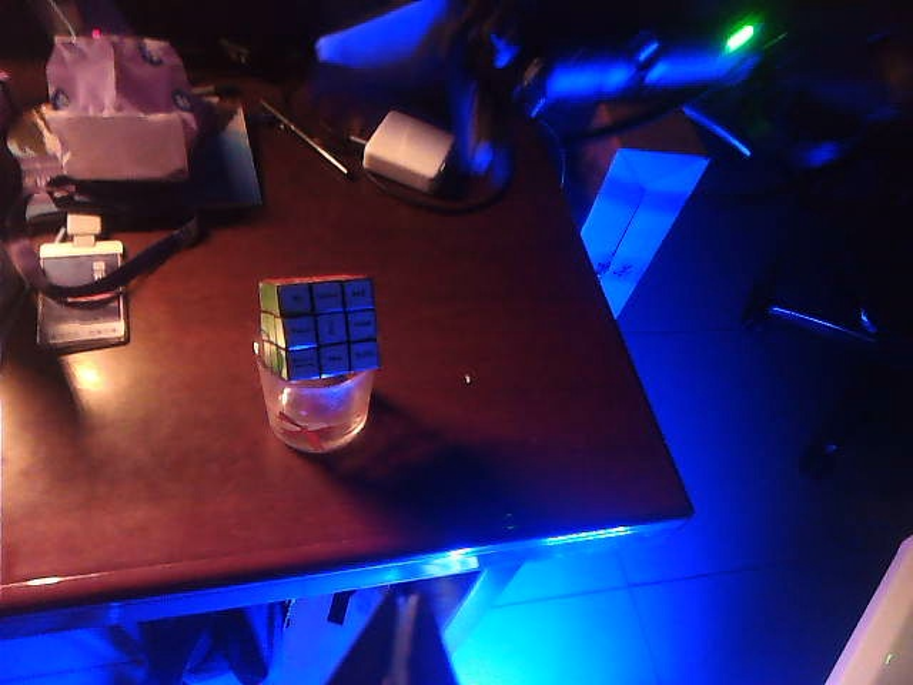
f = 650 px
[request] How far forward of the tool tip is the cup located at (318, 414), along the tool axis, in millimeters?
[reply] 296mm or so.
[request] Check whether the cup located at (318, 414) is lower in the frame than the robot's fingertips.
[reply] No.
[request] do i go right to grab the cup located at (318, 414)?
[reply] No.
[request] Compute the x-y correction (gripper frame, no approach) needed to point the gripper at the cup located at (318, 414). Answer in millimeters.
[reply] You'd move 95mm to the left and 175mm down.
